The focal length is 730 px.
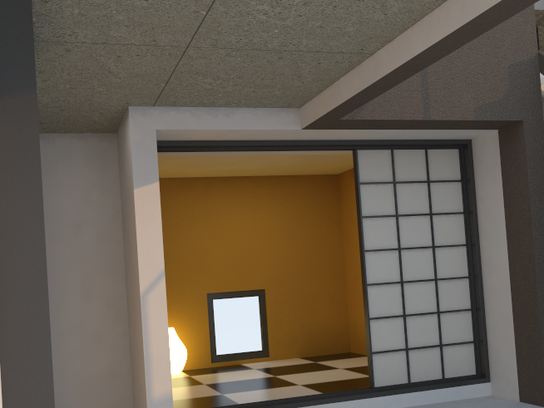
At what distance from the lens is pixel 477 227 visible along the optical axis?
5778mm

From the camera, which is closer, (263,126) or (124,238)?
(263,126)

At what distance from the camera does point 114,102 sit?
460 cm

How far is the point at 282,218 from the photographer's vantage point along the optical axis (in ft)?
27.1

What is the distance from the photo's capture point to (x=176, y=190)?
26.1 ft

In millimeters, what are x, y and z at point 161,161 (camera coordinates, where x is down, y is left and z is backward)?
(-389, 1020, -6902)

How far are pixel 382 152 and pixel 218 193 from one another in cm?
278

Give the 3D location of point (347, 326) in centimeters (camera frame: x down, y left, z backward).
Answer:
(141, -87, -835)

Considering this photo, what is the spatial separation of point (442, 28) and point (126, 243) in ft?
9.27

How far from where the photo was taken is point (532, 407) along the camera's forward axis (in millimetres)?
5050

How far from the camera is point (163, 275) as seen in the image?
4651 millimetres

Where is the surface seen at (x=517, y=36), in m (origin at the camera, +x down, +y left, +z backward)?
(-1.19, -1.76, -5.28)

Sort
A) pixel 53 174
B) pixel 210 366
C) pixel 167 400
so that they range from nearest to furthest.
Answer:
pixel 167 400, pixel 53 174, pixel 210 366

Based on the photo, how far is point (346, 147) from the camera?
221 inches

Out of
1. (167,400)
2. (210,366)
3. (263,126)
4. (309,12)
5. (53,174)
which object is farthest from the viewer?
(210,366)

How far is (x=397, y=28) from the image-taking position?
139 inches

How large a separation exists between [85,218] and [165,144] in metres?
0.83

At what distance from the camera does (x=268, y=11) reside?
3210mm

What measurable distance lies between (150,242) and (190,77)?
1114mm

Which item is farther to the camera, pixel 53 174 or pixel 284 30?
pixel 53 174

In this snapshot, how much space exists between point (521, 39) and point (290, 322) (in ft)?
13.5

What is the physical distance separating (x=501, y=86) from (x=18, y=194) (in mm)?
4253
